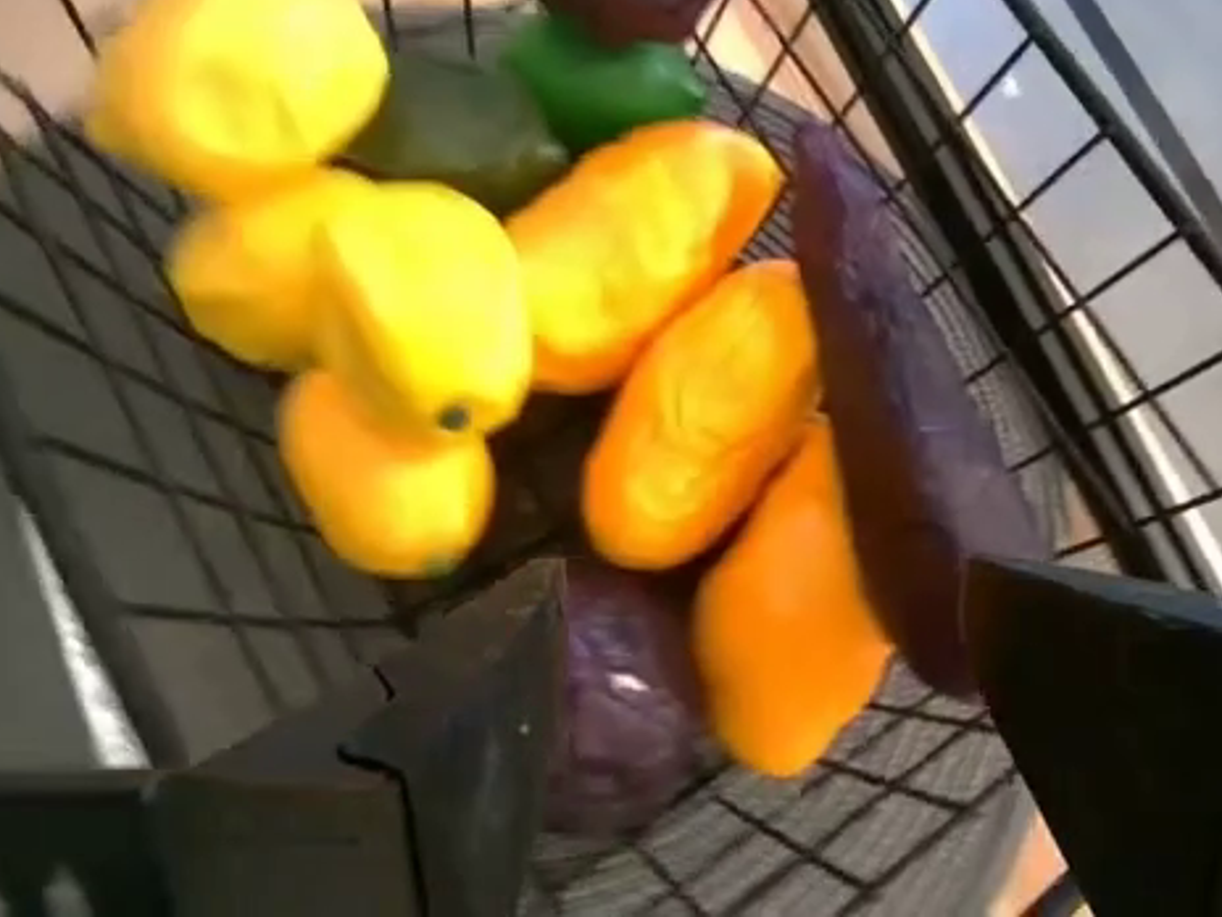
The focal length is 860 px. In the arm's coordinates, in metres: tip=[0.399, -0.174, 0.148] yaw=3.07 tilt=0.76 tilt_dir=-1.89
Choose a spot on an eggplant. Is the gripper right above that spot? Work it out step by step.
Eggplant: pixel (630, 704)
Where the gripper would land: (643, 676)
Offset right in the picture ≈ -0.003 m
Offset up in the picture ≈ -0.007 m
Picture right, in the arm's axes = (cos(yaw), sin(yaw)) = (cos(3.07), sin(3.07)) = (-0.997, 0.072)
Picture up, in the arm's axes = (-sin(yaw), cos(yaw)) = (-0.072, -0.997)
Move = offset right × picture right + offset up × picture up = -0.003 × (-0.997, 0.072) + (-0.007) × (-0.072, -0.997) = (0.003, 0.007) m
Target = tip + move = (0.399, -0.174) + (0.003, 0.007) = (0.402, -0.167) m
Length of the move = √(0.003² + 0.007²) = 0.008 m
Lined up (within 0.02 m)? 0.008 < 0.02, so yes
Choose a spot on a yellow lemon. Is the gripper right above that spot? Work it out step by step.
Yellow lemon: pixel (243, 61)
Where the gripper would land: (643, 676)
Offset right in the picture ≈ -0.104 m
Offset up in the picture ≈ 0.134 m
Picture right, in the arm's axes = (cos(yaw), sin(yaw)) = (cos(3.07), sin(3.07)) = (-0.997, 0.072)
Picture up, in the arm's axes = (-sin(yaw), cos(yaw)) = (-0.072, -0.997)
Move = offset right × picture right + offset up × picture up = -0.104 × (-0.997, 0.072) + 0.134 × (-0.072, -0.997) = (0.094, -0.141) m
Target = tip + move = (0.399, -0.174) + (0.094, -0.141) = (0.493, -0.315) m
Length of the move = √(0.094² + (-0.141)²) = 0.169 m
Lined up (within 0.02 m)? 0.169 ≥ 0.02, so no
